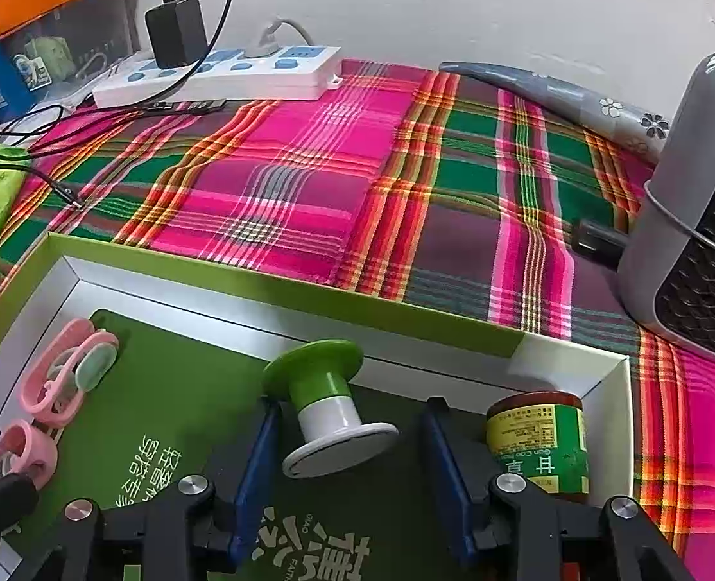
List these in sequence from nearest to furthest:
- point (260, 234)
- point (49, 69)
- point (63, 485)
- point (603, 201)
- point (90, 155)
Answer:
point (63, 485)
point (260, 234)
point (603, 201)
point (90, 155)
point (49, 69)

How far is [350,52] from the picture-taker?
451mm

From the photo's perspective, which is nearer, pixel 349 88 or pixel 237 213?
pixel 237 213

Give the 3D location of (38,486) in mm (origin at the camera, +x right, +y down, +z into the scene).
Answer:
(-123, 74, 100)

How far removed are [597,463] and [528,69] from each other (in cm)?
46.7

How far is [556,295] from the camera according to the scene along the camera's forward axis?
16.1cm

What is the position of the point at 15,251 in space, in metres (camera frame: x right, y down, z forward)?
(-0.227, -0.029, 0.188)

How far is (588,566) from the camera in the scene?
0.060m

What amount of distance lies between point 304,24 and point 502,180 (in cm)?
39.0

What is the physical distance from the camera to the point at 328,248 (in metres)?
0.178

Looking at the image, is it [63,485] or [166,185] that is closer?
[63,485]

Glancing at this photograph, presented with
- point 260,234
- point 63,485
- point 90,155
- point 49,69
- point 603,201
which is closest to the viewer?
point 63,485

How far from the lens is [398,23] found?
1.333 feet

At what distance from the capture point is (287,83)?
0.272 m

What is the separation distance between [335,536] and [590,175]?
0.258 m

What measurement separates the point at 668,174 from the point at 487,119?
7.19 inches

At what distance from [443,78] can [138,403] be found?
0.341m

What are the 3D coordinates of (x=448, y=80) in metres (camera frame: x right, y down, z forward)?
(0.082, -0.190, 0.314)

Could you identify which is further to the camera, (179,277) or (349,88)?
(349,88)

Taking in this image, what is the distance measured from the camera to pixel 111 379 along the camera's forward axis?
0.134m

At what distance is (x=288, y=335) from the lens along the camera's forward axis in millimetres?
142

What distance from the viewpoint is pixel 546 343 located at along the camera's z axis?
0.108 meters

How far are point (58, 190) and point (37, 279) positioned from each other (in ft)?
0.316
